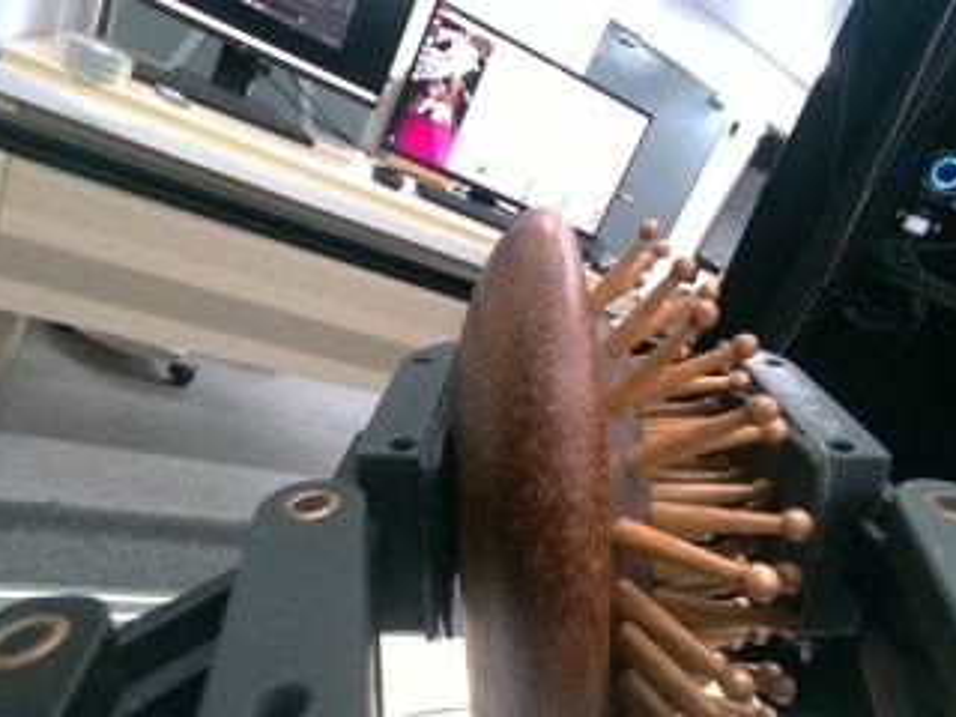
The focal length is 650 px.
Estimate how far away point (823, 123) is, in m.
1.179
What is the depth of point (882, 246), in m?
1.299
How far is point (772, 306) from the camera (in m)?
1.342
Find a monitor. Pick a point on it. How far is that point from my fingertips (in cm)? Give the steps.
Where the fingertips would meet: pixel (582, 401), depth: about 11.4 cm
Monitor: pixel (500, 120), depth: about 159.5 cm
Ahead = object depth - fingertip depth = 159.5 - 11.4 = 148.1 cm
Right of the fingertips: about -7.6 cm
Down from the fingertips: about -59.3 cm
Straight-line distance = sqrt(ahead^2 + right^2 + down^2) = sqrt(148.1^2 + (-7.6)^2 + (-59.3)^2) = 159.7 cm
